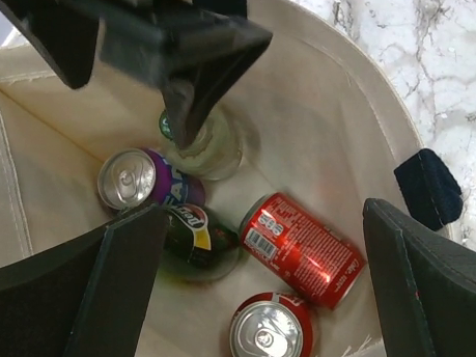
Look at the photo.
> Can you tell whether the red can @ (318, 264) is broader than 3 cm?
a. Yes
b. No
a
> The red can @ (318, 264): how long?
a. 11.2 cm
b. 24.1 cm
a
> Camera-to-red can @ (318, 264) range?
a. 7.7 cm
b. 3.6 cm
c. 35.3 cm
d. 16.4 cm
c
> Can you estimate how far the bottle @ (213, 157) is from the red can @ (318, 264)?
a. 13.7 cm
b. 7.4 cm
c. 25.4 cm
a
